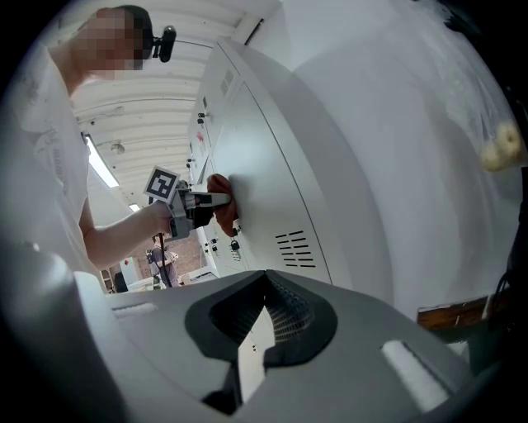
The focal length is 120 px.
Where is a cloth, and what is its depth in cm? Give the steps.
Pixel: (226, 213)
Opposite edges: (215, 173), (233, 236)
Size in the image = sqrt((233 - 215)^2 + (236 - 173)^2) = 66 px
True size ≈ 16.1 cm
Distance from the camera = focal length * true size / size in the image = 120 * 16.1 / 66 = 29.3 cm
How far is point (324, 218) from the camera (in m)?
0.141
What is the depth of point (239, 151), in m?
0.255
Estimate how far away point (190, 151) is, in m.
0.625
